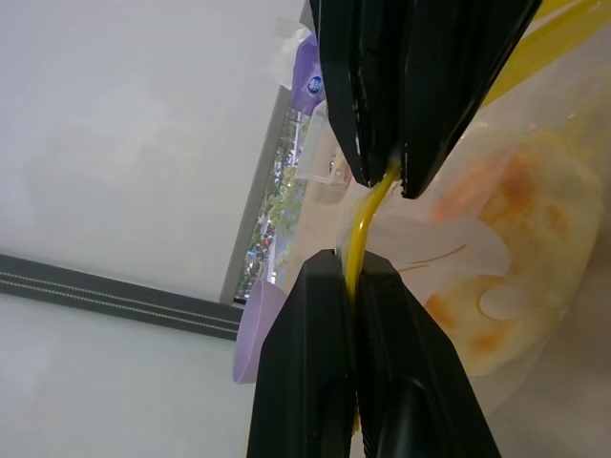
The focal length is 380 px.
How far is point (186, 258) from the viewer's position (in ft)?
2.383

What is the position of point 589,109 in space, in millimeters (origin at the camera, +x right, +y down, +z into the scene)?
(105, -46, 139)

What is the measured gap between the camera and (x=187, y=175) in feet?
2.316

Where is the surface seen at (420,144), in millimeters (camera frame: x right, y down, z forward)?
(21, -16, 70)

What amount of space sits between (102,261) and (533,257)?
73.3cm

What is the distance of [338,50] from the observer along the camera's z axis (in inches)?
2.51

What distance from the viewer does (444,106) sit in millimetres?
65

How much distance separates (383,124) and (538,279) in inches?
3.99

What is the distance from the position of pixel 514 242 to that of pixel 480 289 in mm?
22

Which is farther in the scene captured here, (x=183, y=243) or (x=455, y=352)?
(x=183, y=243)

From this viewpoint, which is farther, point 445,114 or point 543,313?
point 543,313

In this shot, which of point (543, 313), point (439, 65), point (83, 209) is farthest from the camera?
point (83, 209)

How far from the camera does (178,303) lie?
2.315 ft

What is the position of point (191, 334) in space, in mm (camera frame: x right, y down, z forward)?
(-220, 192, 706)

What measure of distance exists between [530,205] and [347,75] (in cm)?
11.3

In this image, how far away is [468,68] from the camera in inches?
2.41

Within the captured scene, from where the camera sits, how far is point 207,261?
73.4 cm

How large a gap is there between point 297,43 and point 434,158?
547 mm

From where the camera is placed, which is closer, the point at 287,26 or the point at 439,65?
the point at 439,65

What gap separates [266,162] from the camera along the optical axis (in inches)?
29.39

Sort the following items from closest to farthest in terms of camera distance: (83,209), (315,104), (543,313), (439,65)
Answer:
(439,65)
(543,313)
(315,104)
(83,209)

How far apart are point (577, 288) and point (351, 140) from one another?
0.103m

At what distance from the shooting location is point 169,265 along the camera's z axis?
722 mm
